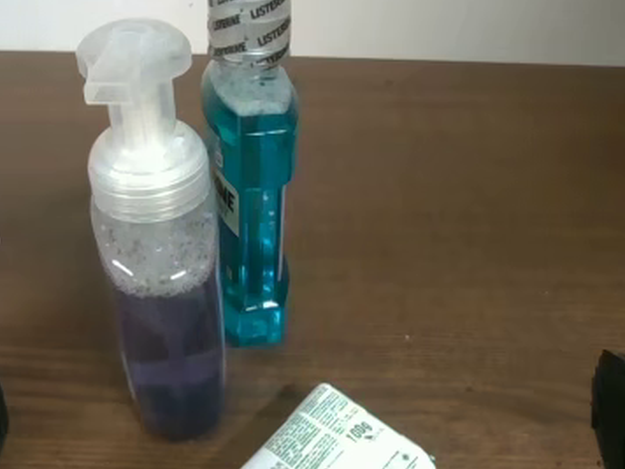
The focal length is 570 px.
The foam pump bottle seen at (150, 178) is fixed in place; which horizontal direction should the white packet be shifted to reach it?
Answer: Left
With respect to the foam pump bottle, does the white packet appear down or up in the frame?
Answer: Down
